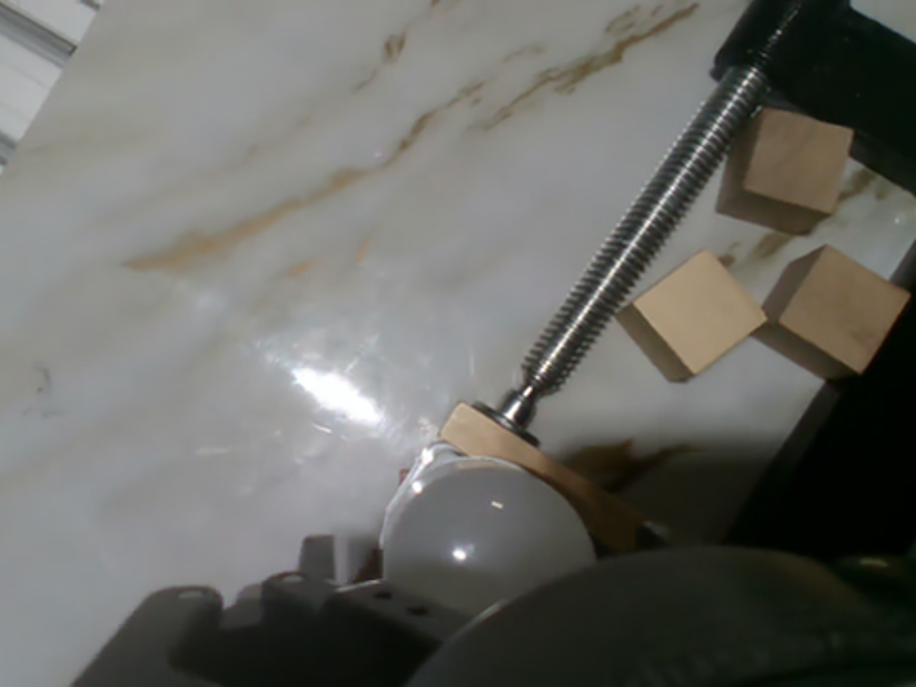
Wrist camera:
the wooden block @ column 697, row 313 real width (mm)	37
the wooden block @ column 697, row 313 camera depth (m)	0.28
